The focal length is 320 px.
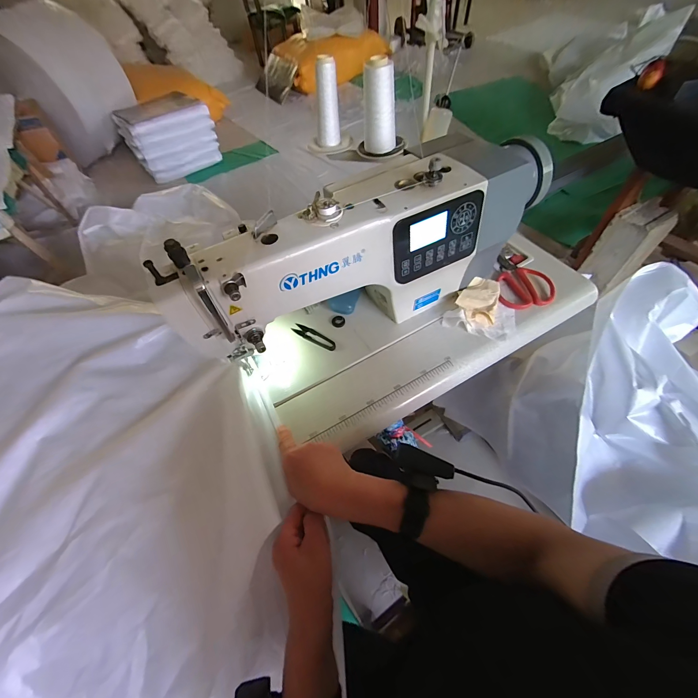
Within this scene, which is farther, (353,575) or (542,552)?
(353,575)

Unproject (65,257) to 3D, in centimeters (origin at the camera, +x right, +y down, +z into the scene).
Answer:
(-174.6, -56.8, 194.4)

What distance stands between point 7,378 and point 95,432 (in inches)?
10.08

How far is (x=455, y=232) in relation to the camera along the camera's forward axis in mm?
468

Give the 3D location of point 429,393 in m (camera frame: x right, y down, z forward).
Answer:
(0.133, 0.074, 0.523)

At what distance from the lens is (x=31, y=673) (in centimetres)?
37.1

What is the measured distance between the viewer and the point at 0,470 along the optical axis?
462mm

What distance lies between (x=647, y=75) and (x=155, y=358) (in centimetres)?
171.4

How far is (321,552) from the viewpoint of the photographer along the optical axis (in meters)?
0.362

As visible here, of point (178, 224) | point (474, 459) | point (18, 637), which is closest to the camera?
point (18, 637)

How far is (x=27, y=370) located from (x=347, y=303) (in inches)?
24.75

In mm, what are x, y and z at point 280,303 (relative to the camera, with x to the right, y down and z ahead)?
(-92, -61, 422)

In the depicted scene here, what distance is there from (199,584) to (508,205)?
71.0 cm

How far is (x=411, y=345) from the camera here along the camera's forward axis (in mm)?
566

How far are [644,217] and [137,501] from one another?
182.3 centimetres

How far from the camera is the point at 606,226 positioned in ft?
4.401

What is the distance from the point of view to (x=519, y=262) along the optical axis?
0.665 m

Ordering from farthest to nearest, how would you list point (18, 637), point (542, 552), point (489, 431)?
1. point (489, 431)
2. point (18, 637)
3. point (542, 552)

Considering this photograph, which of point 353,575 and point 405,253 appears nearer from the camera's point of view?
point 405,253

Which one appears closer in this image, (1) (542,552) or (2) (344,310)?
(1) (542,552)

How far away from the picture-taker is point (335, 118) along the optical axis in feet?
2.486

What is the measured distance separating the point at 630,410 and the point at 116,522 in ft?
2.829

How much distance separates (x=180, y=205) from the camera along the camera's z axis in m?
1.693
